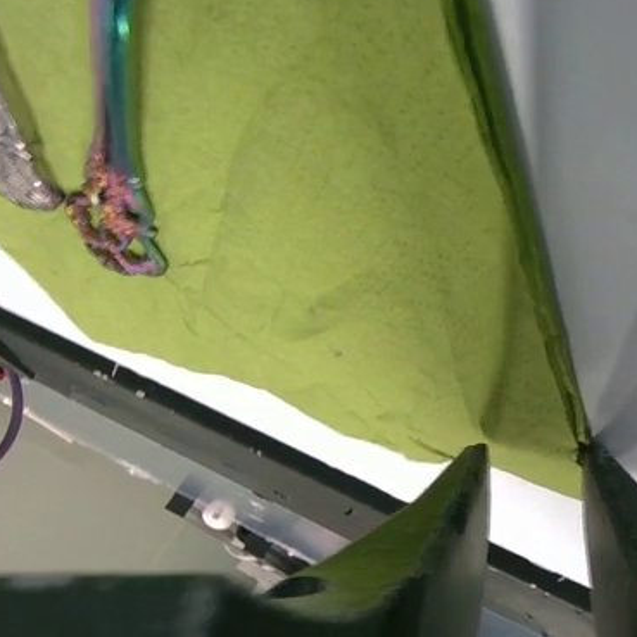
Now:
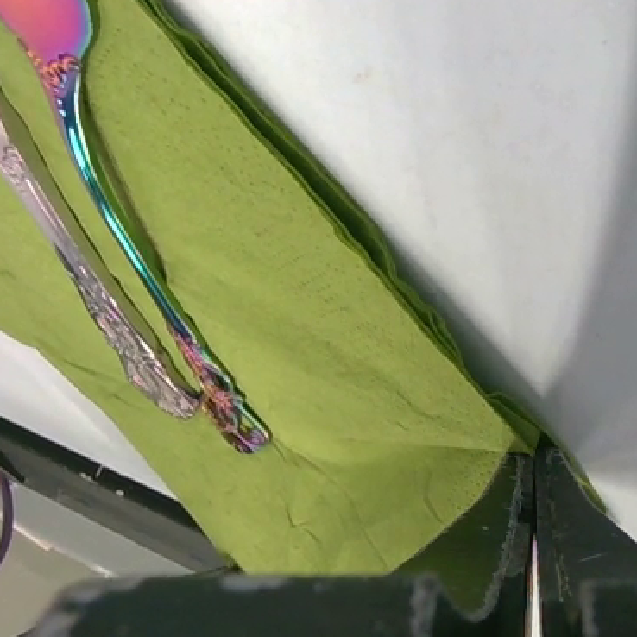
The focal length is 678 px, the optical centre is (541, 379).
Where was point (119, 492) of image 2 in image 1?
[140, 393]
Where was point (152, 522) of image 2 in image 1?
[179, 426]
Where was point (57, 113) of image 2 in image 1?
out of view
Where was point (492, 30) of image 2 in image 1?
out of view
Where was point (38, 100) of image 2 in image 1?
out of view
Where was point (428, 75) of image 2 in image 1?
out of view
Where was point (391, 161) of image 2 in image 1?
out of view
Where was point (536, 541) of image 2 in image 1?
on the gripper
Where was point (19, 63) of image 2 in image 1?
out of view
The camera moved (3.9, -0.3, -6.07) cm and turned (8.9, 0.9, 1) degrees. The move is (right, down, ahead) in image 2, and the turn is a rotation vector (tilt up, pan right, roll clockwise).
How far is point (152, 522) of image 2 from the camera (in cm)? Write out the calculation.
Same point in image 1: (179, 426)
Lens distortion: small
Corrected for the turn = (179, 426) rotated by (-8.9, -0.9, -1) degrees = (158, 541)
Disparity in y = 541 - 522 = 19 px
Pixels from centre = 541 - 379 = 162 px
Depth = (focal length × move down - pixels from centre × move ahead) / disparity = (678 × (-0.3) - 162 × (-6.07)) / 19 = (-203.4 - (-983.34)) / 19 = 779.94 / 19 = 41.0 cm
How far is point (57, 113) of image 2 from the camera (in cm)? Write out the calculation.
Same point in image 1: out of view, so can't triangulate
Depth by eye ≈ 12.0 cm
